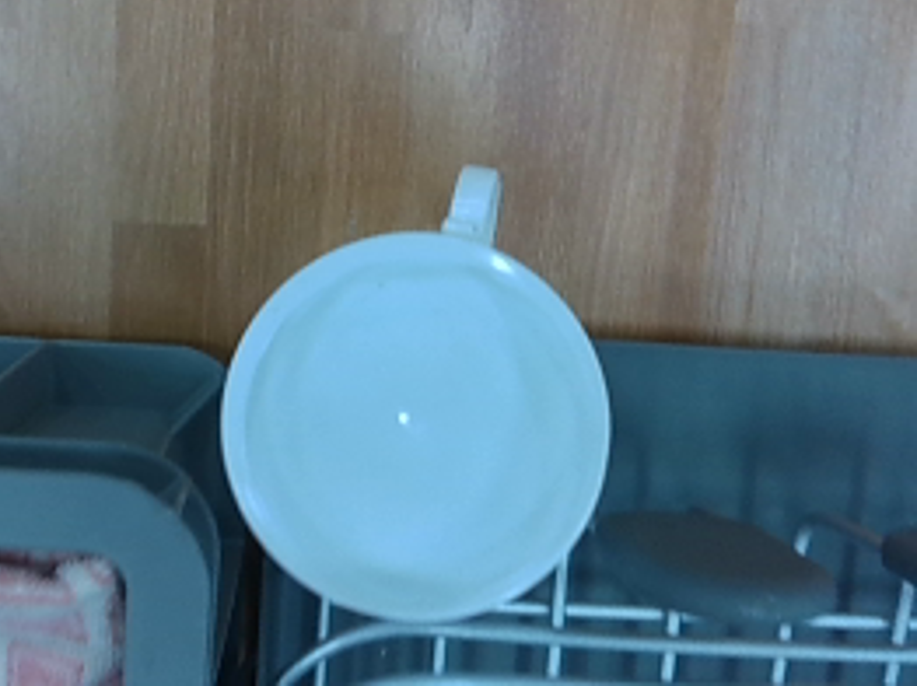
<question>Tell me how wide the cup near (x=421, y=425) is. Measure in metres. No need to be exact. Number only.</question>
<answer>0.07</answer>
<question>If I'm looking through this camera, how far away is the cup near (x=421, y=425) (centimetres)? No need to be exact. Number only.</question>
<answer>19</answer>
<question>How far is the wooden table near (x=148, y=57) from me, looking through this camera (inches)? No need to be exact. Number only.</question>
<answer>12</answer>
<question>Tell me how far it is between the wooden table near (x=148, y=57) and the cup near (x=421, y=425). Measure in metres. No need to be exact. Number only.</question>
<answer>0.16</answer>
